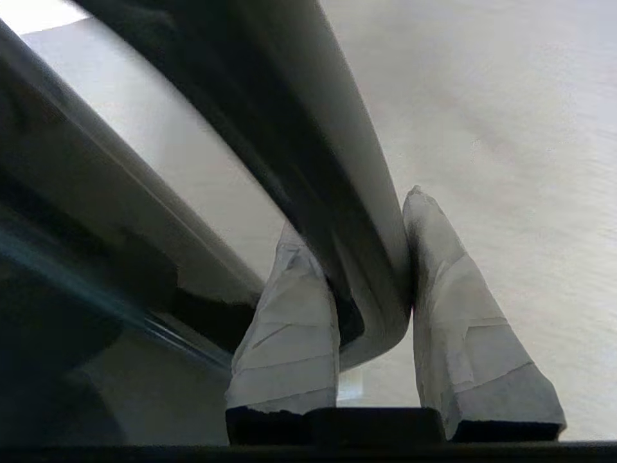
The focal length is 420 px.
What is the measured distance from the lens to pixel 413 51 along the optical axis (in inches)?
13.15

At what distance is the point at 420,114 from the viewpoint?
303 millimetres

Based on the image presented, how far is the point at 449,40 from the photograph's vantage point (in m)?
0.331

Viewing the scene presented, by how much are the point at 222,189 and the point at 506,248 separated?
20.0cm

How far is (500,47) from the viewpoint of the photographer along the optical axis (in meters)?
0.315

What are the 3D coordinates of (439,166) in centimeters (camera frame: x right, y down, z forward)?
(9.0, -4.4, 27.8)

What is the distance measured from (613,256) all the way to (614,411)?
0.084 m

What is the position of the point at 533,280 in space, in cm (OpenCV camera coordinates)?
(12.8, 2.8, 22.8)

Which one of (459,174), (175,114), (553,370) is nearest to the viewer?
(553,370)

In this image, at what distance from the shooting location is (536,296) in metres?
0.224

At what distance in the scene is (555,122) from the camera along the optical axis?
0.273m

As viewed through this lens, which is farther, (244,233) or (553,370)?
(244,233)

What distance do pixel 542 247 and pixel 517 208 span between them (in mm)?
29

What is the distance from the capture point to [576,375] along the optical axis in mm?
201

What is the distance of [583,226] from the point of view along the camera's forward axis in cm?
23.6

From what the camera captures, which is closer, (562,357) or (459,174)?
(562,357)

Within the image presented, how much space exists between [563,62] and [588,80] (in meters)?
0.024

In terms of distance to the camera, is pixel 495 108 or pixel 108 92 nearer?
pixel 495 108

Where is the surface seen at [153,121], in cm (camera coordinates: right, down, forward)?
(-13.1, -9.3, 35.8)

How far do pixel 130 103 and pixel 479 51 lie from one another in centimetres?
29.9

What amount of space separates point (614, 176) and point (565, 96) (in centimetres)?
7.1

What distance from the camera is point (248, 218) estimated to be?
0.297 metres

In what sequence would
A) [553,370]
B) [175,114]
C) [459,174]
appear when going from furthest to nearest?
[175,114], [459,174], [553,370]
